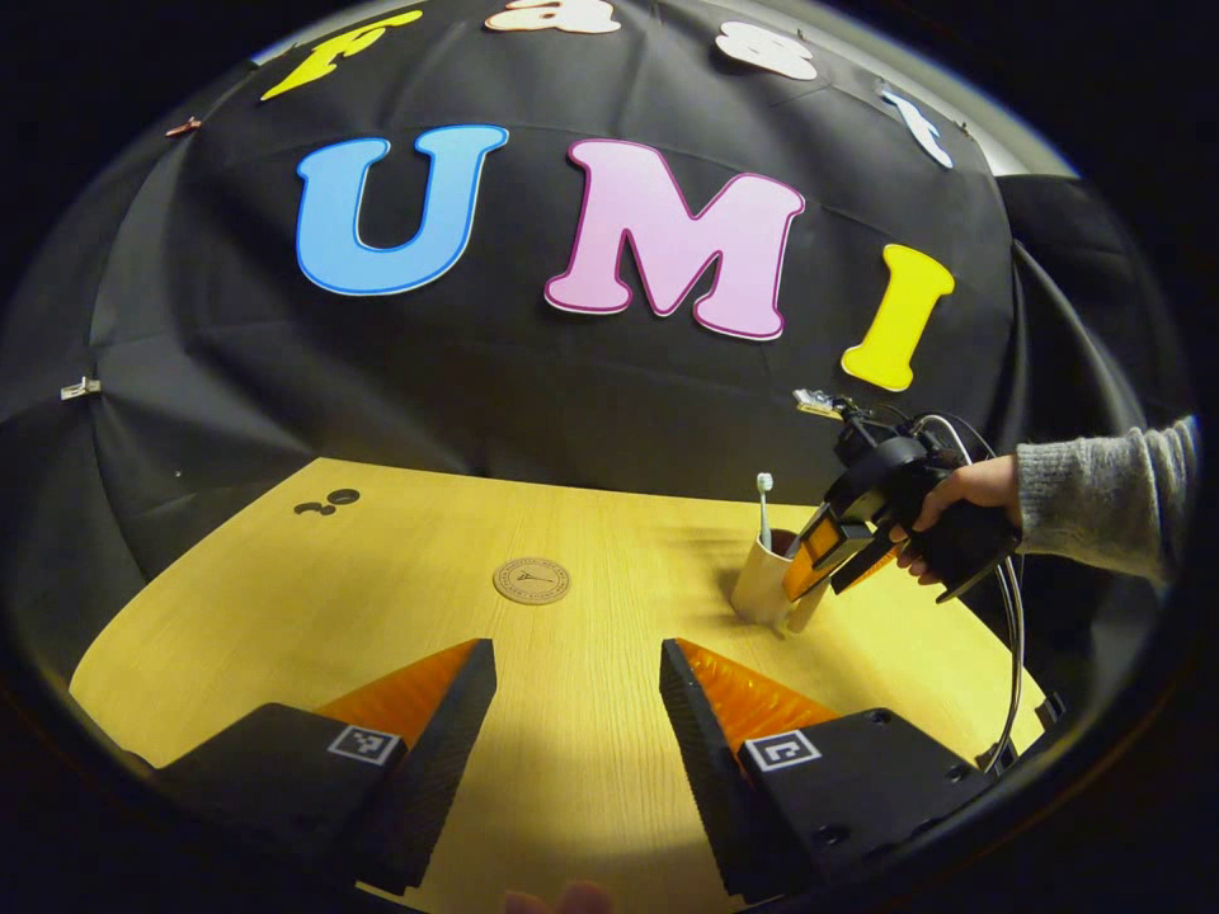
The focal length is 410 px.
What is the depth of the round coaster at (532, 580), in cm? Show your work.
Real size ≈ 9.3 cm
Endpoints: (493, 580), (570, 580)
Size in pixels = 570 − 493 = 77 px
Distance = focal length × real size / size in pixels = 410 × 9.3 / 77 = 49.5 cm
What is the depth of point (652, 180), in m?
0.422
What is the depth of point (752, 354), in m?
0.568
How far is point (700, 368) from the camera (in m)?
0.582
